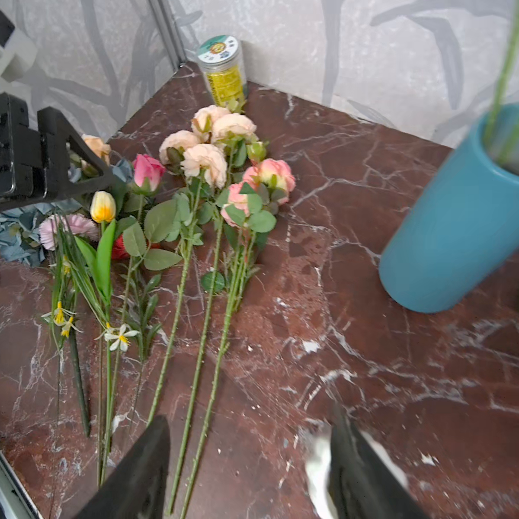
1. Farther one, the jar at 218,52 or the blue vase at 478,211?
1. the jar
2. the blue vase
1
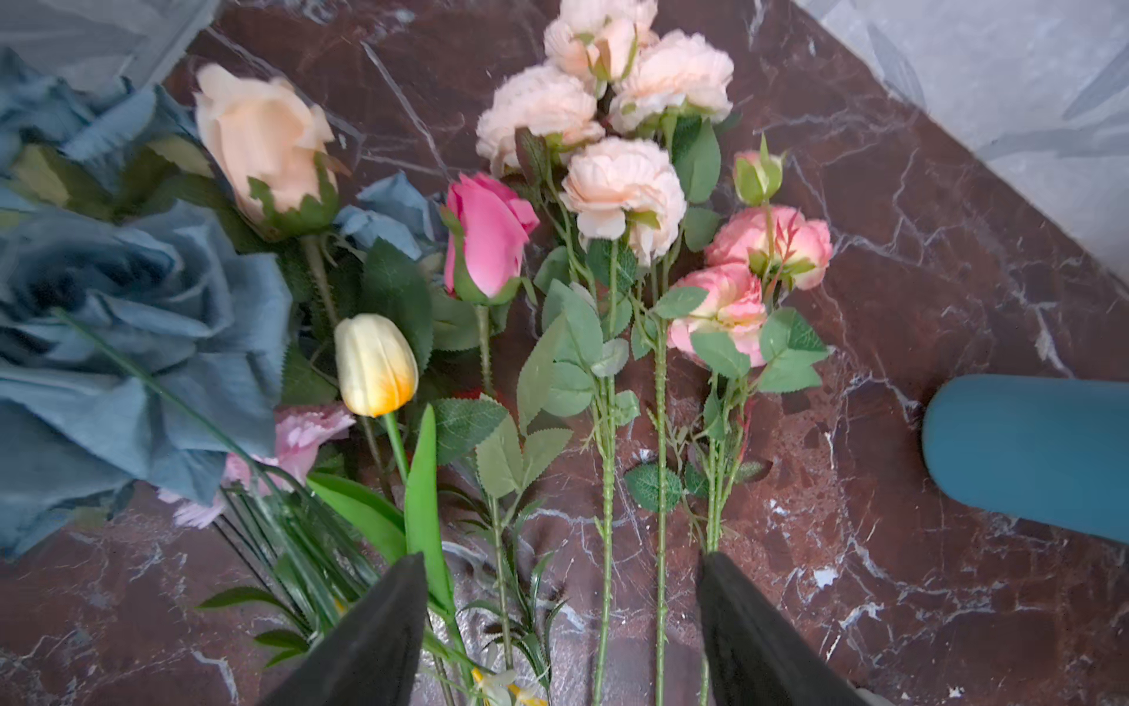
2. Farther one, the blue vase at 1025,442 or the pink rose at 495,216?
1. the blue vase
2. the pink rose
1
